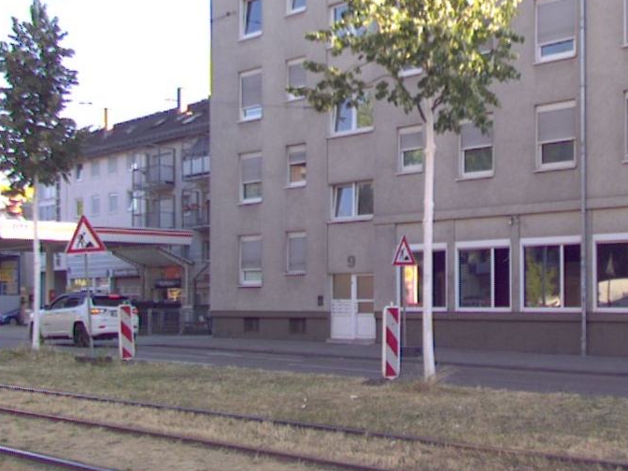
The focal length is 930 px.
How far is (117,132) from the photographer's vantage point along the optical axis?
75.2 meters

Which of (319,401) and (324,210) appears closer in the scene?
(319,401)

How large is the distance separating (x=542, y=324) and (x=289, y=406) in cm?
1267

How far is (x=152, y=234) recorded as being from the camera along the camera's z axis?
175 ft

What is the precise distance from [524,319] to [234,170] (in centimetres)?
1258

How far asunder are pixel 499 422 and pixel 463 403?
154 cm

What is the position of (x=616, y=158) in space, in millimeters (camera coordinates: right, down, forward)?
(7225, -1800, 21711)

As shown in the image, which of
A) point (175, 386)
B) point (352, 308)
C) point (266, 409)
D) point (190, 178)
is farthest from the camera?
point (190, 178)

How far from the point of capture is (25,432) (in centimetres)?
1041

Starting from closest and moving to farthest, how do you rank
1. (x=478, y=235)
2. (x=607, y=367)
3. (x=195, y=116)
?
1. (x=607, y=367)
2. (x=478, y=235)
3. (x=195, y=116)

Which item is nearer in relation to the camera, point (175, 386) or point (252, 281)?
point (175, 386)

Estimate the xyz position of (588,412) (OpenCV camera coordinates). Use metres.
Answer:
(3.09, 1.94, 10.16)

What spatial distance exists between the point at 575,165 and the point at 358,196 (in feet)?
25.4

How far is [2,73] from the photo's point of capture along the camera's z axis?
66.6 feet

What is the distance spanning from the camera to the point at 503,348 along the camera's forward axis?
2388 centimetres

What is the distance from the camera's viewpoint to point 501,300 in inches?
1155

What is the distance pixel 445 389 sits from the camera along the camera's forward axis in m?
12.9

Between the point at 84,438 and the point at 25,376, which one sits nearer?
the point at 84,438

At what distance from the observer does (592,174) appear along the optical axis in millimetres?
22167

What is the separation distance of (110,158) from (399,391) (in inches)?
2267

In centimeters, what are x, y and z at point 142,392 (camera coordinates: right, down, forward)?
(-259, 234, 1453)

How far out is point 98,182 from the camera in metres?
68.8

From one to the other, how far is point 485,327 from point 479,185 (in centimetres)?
367
